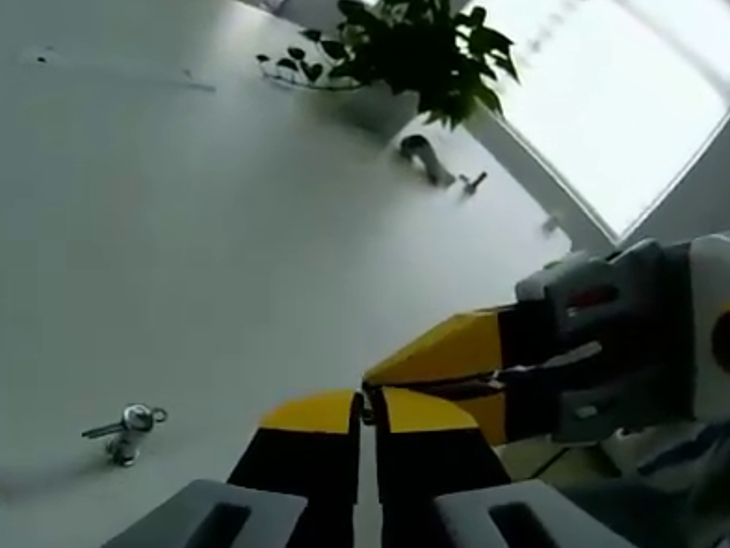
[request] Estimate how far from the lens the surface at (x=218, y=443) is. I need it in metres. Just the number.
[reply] 0.210
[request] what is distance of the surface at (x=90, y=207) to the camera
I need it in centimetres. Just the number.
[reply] 24.1
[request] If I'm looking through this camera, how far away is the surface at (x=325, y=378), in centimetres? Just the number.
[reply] 30.0
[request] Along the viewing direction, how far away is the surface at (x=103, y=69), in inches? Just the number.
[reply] 13.3
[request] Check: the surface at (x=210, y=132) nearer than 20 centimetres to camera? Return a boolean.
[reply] False
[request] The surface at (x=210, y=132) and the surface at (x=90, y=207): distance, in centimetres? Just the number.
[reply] 20.6
